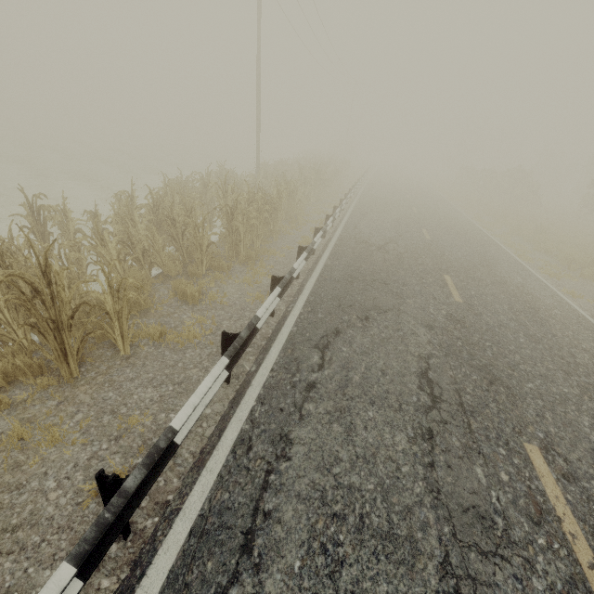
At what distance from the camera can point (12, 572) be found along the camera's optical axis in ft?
7.77

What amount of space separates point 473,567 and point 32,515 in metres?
3.97

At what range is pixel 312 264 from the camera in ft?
28.8

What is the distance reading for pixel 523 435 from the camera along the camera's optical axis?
12.9 feet

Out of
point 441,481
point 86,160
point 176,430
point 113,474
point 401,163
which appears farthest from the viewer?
point 401,163

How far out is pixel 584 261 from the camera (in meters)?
12.7

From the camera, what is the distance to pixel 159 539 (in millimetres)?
2576

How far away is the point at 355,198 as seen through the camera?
20.0m

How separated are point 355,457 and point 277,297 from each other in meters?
2.78

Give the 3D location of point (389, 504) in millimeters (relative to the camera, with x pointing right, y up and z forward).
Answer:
(923, -2073, 2969)

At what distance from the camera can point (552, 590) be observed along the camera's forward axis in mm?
2512

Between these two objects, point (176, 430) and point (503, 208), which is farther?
point (503, 208)

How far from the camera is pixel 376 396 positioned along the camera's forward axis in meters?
4.23

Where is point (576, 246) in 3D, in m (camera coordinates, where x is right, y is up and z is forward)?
(13.90, 2.51, 14.76)

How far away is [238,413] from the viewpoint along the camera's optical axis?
3.78 metres

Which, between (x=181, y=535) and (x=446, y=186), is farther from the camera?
(x=446, y=186)

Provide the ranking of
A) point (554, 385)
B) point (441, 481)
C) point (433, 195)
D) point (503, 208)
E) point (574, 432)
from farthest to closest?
1. point (433, 195)
2. point (503, 208)
3. point (554, 385)
4. point (574, 432)
5. point (441, 481)

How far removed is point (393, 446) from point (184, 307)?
4.48 meters

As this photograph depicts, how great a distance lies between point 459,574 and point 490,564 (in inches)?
12.9

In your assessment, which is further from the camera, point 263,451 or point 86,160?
point 86,160

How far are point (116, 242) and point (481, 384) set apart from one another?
25.3 feet
